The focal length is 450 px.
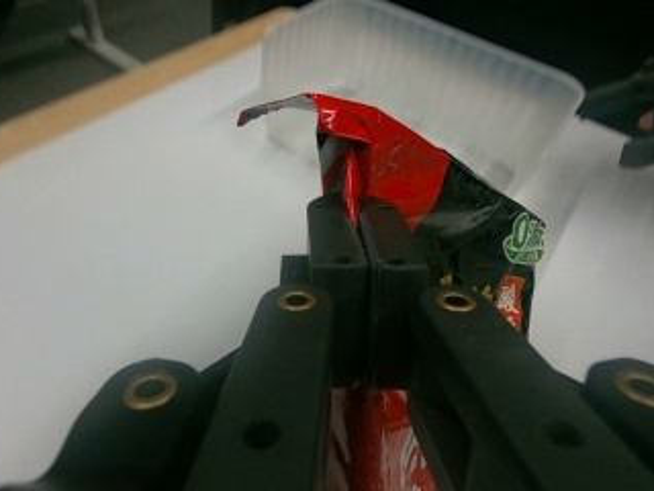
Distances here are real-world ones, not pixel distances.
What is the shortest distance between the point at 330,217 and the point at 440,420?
5.0 centimetres

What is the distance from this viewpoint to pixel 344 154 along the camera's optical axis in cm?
11.6

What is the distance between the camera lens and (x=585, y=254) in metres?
0.362

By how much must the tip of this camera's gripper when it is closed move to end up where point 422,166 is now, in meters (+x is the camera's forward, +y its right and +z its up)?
(0.020, 0.024, 0.018)

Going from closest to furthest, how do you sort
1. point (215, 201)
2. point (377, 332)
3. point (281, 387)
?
1. point (281, 387)
2. point (377, 332)
3. point (215, 201)

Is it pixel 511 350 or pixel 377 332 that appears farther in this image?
pixel 377 332

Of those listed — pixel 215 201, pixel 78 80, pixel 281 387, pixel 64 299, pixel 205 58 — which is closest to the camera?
pixel 281 387

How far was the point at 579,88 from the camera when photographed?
0.344 m

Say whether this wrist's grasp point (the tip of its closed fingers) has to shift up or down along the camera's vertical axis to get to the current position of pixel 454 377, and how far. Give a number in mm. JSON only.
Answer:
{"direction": "down", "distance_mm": 23}

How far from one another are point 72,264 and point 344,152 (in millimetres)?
258

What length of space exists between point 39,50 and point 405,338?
2.058 metres

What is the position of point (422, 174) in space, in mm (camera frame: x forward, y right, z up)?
(129, 27, 20)

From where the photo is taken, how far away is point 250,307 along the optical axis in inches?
11.60

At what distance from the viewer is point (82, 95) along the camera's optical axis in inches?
16.82

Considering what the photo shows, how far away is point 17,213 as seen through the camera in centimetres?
32.1

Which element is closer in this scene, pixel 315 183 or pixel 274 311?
pixel 274 311

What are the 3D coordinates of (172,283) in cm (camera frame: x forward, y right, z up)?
(29.9, -10.5, -2.6)

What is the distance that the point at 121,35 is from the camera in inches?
67.50

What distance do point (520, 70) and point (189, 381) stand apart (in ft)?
1.286

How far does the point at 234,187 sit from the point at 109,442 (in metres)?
0.327

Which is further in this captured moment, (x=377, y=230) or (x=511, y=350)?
(x=377, y=230)

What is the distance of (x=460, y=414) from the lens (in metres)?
0.062

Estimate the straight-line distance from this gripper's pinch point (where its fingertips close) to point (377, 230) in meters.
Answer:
0.012

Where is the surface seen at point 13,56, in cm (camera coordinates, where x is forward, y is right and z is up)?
(161.2, -116.0, 70.0)

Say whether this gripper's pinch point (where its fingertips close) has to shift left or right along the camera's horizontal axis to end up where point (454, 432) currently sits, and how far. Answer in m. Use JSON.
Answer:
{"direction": "right", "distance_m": 0.018}

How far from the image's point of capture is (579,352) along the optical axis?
0.301m

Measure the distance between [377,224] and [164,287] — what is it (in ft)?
0.759
